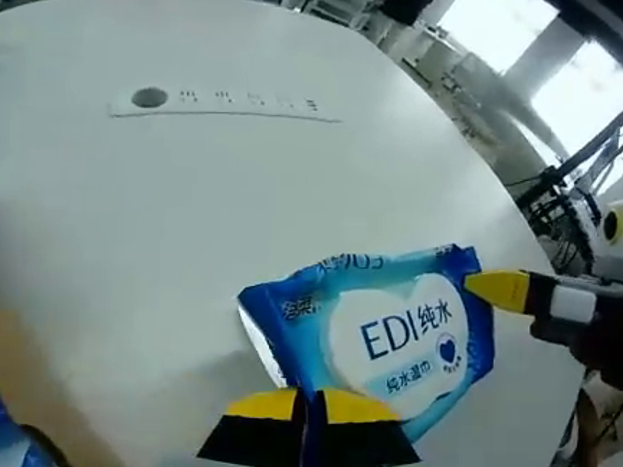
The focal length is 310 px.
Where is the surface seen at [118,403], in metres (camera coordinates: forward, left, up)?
(0.128, 0.111, -0.096)

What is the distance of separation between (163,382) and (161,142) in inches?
8.08

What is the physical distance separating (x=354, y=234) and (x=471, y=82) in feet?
12.25

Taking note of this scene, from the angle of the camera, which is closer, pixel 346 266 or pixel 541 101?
pixel 346 266

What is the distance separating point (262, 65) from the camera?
41.4 cm

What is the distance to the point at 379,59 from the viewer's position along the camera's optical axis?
723 millimetres

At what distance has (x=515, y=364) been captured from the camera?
28.7 cm

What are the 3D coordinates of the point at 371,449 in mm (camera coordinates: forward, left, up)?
(66, -17, -58)

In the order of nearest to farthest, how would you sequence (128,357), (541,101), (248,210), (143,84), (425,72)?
(128,357), (248,210), (143,84), (541,101), (425,72)

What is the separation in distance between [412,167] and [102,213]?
1.273 feet

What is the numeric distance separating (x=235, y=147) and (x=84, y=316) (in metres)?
0.20

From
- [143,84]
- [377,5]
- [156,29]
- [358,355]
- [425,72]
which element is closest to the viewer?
[358,355]

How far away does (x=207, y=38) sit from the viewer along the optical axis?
41.0 cm

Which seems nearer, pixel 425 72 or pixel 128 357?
pixel 128 357

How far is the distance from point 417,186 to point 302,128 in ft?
0.56

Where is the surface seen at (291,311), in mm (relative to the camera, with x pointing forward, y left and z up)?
(114, 8, -30)

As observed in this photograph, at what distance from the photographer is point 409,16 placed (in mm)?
2273

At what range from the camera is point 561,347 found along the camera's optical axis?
0.37m

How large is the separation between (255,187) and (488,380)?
30.8 cm

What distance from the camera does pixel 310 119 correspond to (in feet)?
1.21

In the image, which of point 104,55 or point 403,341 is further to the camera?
point 104,55

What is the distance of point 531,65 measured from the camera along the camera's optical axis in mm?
2605

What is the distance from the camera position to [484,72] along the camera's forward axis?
2800mm
